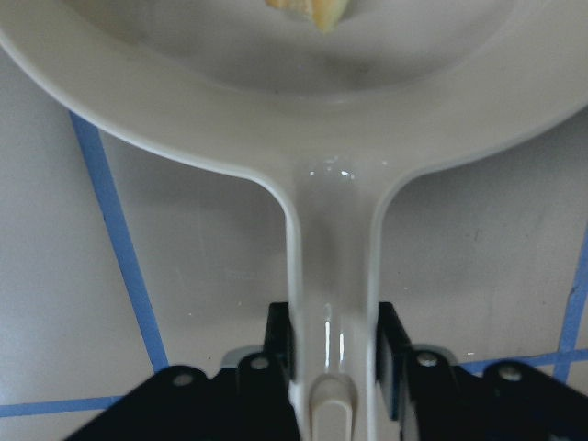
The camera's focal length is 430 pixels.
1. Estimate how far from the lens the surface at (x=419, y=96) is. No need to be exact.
179 millimetres.
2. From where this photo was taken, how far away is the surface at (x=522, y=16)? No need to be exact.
167 millimetres.
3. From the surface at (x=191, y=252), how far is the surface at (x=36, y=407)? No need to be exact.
146 millimetres.
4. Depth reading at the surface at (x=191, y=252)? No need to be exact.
213 millimetres.
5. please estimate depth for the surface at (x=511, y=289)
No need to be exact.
232 millimetres.
